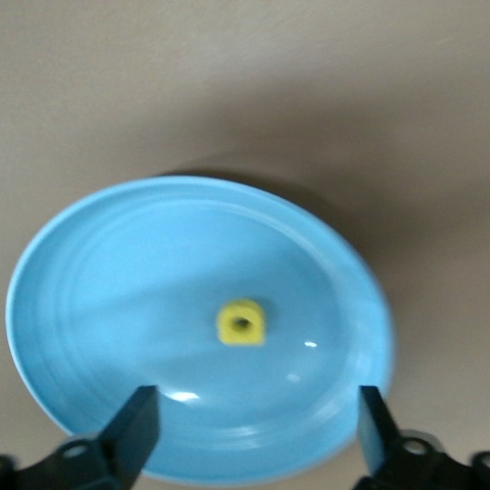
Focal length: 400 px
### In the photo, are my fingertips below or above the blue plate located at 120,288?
The fingertips appear below the blue plate located at 120,288 in the photo.

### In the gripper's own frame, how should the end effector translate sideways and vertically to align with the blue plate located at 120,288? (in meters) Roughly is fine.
Go 0.08 meters to the left and 0.04 meters up.

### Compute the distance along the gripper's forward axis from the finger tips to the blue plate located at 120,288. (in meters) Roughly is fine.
Approx. 0.05 meters.

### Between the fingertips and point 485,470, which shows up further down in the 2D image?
In the 2D image, point 485,470 appears further down.

